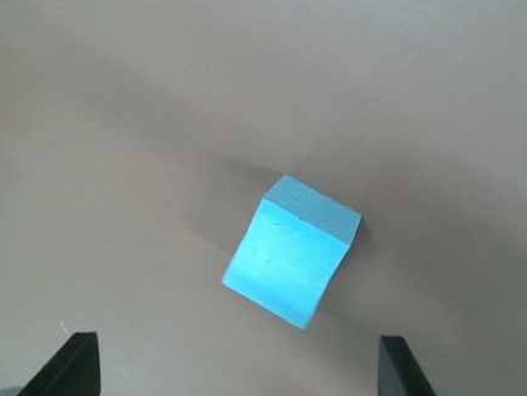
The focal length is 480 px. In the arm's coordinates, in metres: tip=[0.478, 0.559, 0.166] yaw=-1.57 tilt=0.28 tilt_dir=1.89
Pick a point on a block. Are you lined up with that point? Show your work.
Block: at (300, 235)
Going straight down, the gripper lands at: (307, 237)
Error right in the picture ~ -0.004 m
Error up in the picture ~ 0.001 m
Picture right, in the arm's axes = (cos(yaw), sin(yaw)) = (cos(-1.57), sin(-1.57)) = (0.001, -1.000)
Picture up, in the arm's axes = (-sin(yaw), cos(yaw)) = (1.000, 0.001)
Move = error right * picture right + error up * picture up = -0.004 * (0.001, -1.000) + 0.001 * (1.000, 0.001) = (0.001, 0.004) m
Target = tip + move = (0.478, 0.559) + (0.001, 0.004) = (0.479, 0.563) m
Length of the move = sqrt(0.001**2 + 0.004**2) = 0.004 m
Lined up (within 0.02 m)? 0.004 < 0.02, so yes
